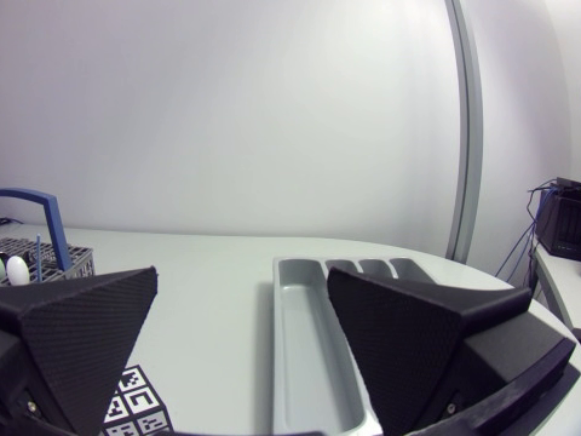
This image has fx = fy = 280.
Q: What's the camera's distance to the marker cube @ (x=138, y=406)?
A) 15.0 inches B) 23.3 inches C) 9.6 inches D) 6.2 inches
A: D
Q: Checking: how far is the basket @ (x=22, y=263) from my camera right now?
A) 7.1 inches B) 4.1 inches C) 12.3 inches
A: A
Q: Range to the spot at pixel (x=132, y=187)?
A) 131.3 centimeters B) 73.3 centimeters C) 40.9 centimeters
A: B
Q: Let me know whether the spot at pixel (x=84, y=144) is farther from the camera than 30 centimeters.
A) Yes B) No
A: A
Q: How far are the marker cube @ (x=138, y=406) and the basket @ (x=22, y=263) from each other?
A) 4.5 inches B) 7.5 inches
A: B
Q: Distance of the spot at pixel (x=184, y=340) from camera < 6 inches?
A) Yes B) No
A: B
